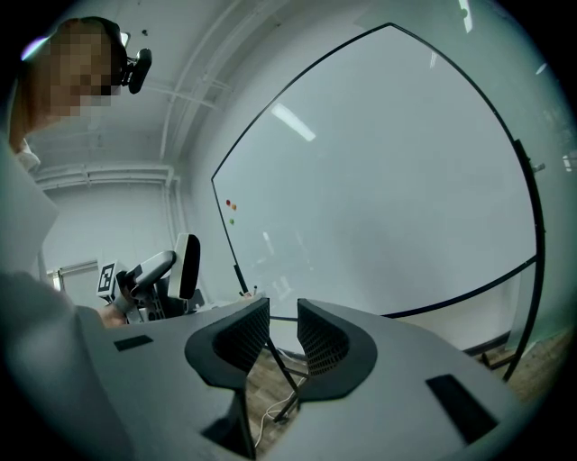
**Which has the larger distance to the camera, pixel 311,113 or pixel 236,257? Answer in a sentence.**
My answer is pixel 236,257.

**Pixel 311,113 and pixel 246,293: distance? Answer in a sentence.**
I get 0.849 m.

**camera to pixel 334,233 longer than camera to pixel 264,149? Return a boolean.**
False

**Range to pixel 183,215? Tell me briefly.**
1.886 m.

